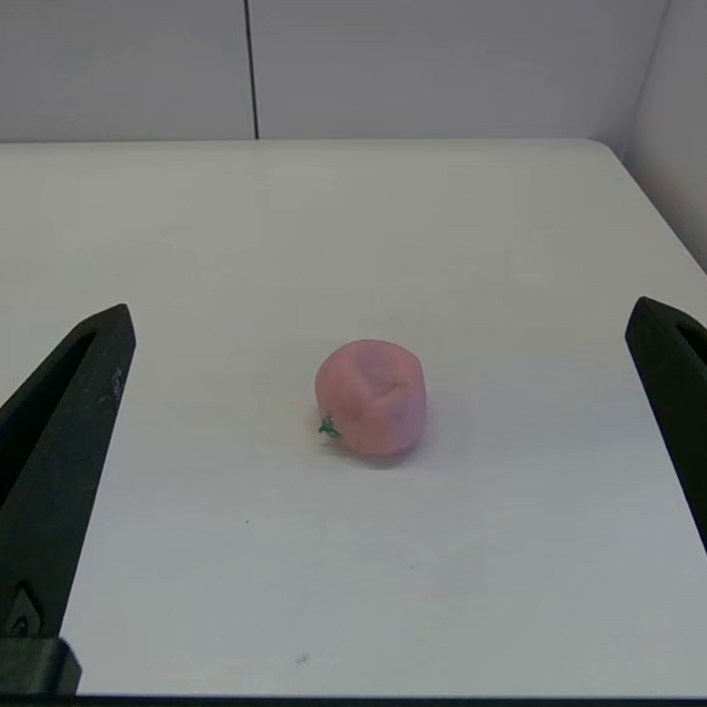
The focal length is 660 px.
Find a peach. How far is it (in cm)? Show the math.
Location: (370, 382)
Opposite edges: (370, 339), (370, 455)
Apparent size = 455 - 339 = 116 px
Physical size: about 7.1 cm
Distance = focal length * physical size / apparent size = 660 * 7.1 / 116 = 40.4 cm
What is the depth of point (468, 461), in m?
0.390
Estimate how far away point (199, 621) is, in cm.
32.2
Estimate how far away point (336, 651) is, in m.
0.309
